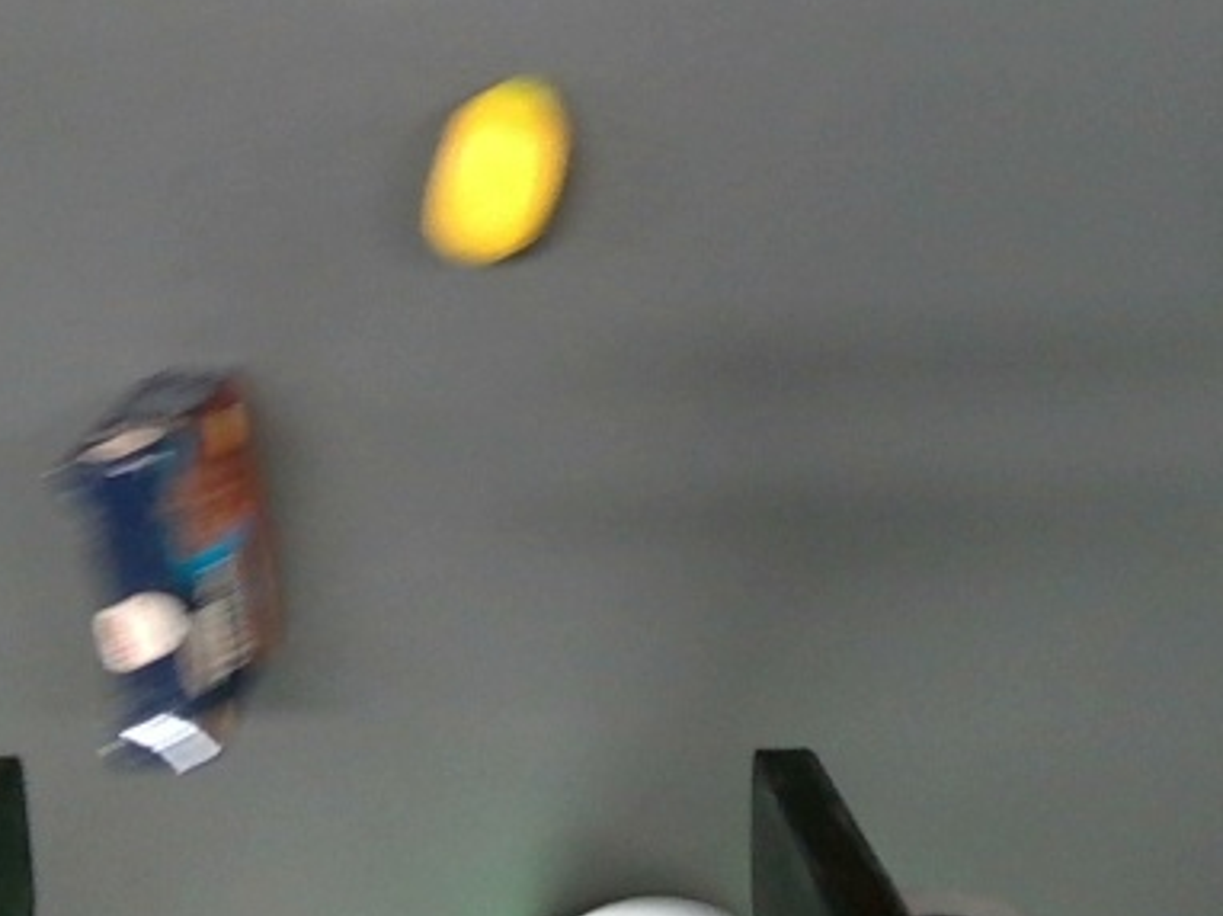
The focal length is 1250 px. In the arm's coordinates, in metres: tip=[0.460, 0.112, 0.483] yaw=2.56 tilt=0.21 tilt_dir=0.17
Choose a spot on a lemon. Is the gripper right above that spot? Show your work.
Lemon: at (494, 174)
Where the gripper would land: (583, 178)
Error right in the image ≈ -0.037 m
Error up in the image ≈ 0.009 m
Image right, in the arm's axes = (cos(yaw), sin(yaw)) = (cos(2.56), sin(2.56)) = (-0.836, 0.549)
Image up, in the arm's axes = (-sin(yaw), cos(yaw)) = (-0.549, -0.836)
Move = error right × image right + error up × image up = -0.037 × (-0.836, 0.549) + 0.009 × (-0.549, -0.836) = (0.026, -0.028) m
Target = tip + move = (0.460, 0.112) + (0.026, -0.028) = (0.486, 0.084) m
Length of the move = √(0.026² + (-0.028)²) = 0.038 m
Lined up (within 0.02 m)? 0.038 ≥ 0.02, so no
